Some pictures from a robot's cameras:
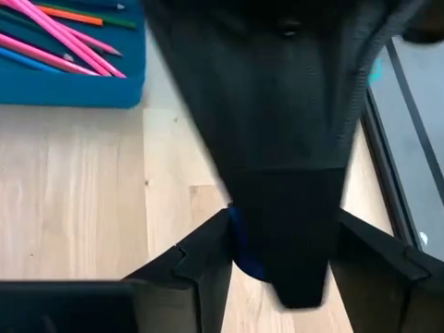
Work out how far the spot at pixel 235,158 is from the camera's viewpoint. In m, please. 0.061 m.
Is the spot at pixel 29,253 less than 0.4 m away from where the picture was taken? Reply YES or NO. YES.
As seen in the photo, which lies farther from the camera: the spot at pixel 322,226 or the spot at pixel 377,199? The spot at pixel 377,199.
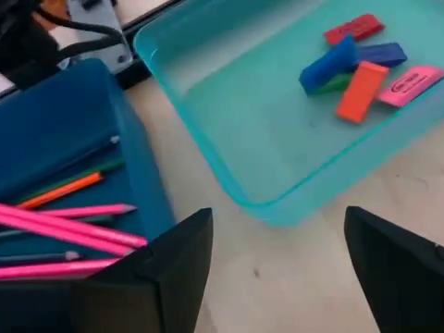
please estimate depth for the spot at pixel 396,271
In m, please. 0.070 m.
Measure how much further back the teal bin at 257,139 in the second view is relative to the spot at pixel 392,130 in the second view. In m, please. 0.081 m.
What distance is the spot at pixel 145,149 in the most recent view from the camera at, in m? 0.247 m.
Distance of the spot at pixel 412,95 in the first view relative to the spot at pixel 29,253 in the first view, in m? 2.013 m.
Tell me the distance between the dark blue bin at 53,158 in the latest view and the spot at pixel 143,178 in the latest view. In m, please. 0.141 m.
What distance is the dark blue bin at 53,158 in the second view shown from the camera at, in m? 0.297 m.
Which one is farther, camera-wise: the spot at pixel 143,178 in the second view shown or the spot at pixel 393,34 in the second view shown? The spot at pixel 393,34 in the second view shown.
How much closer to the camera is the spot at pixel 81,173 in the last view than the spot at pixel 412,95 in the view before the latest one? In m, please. 1.432 m.
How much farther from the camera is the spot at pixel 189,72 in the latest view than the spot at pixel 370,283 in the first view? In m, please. 0.224 m.
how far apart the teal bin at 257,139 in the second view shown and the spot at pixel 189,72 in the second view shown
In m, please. 0.106 m.
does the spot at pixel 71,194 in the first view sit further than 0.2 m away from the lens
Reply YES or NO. YES.
